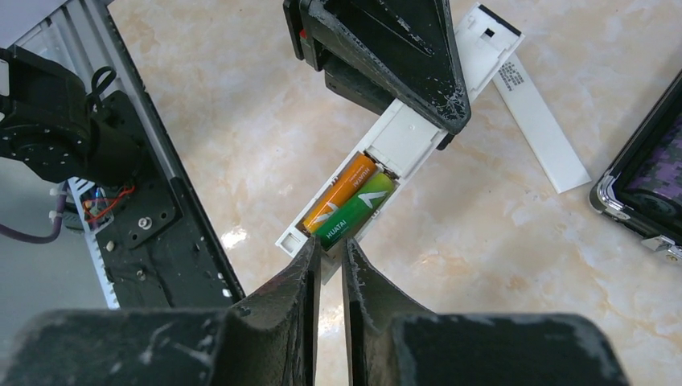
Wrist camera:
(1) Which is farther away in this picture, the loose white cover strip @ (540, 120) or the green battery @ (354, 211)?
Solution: loose white cover strip
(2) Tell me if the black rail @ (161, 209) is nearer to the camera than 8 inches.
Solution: no
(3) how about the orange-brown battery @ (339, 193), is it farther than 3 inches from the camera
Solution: yes
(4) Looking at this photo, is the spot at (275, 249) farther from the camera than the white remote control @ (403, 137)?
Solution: yes
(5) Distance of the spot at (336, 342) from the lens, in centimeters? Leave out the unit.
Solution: 30.2
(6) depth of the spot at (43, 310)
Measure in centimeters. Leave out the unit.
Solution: 37.6
